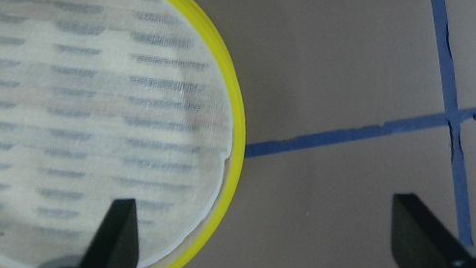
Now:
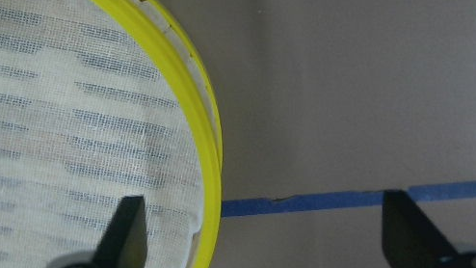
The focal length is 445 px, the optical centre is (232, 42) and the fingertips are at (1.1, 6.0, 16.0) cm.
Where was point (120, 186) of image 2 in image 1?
[167, 132]
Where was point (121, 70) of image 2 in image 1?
[163, 43]
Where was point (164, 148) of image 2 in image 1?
[198, 100]
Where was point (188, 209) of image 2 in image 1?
[218, 145]
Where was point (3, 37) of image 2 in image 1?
[75, 24]
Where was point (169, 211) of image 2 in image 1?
[204, 149]
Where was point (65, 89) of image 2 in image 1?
[122, 60]
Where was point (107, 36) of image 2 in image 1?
[152, 18]
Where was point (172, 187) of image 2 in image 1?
[206, 129]
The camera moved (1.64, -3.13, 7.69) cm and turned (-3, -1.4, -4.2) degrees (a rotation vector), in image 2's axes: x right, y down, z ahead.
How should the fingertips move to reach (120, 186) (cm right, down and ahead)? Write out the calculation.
Match in image 1: (167, 132)
Lens distortion: small
Corrected for the turn = (167, 132) rotated by (3, 1.4, 4.2) degrees = (173, 103)
Disparity in y = 103 - 186 = -83 px
Pixels from centre = 103 - 42 = 61 px
Depth = (focal length · move down - pixels from centre · move ahead) / disparity = (445 · (-3.13) - 61 · 7.69) / (-83) = (-1392.85 - 469.09) / (-83) = -1861.94 / (-83) = 22.4 cm
Right of the camera = (x - centre x) · depth / focal length = (120 - 232) · 22.4 / 445 = -5.6 cm
Down from the camera = (y - centre y) · depth / focal length = (186 - 42) · 22.4 / 445 = 7.2 cm
Offset = (right, down, depth) - fingertips = (-5.6, 7.2, 22.4) - (1.1, 6.0, 16.0) = (-6.7, 1.2, 6.4) cm
Between the fingers? no
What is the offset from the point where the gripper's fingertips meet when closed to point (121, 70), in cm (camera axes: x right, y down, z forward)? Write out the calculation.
Match in image 1: (163, 43)
Lens distortion: small
Corrected for the turn = (163, 43) rotated by (3, 1.4, 4.2) degrees = (175, 15)
Disparity in y = 15 - 70 = -55 px
Pixels from centre = 15 - 42 = -27 px
Depth = (focal length · move down - pixels from centre · move ahead) / disparity = (445 · (-3.13) - (-27) · 7.69) / (-55) = (-1392.85 - (-207.63)) / (-55) = -1185.22 / (-55) = 21.5 cm
Right of the camera = (x - centre x) · depth / focal length = (121 - 232) · 21.5 / 445 = -5.4 cm
Down from the camera = (y - centre y) · depth / focal length = (70 - 42) · 21.5 / 445 = 1.4 cm
Offset = (right, down, depth) - fingertips = (-5.4, 1.4, 21.5) - (1.1, 6.0, 16.0) = (-6.5, -4.6, 5.5) cm
Between the fingers? no
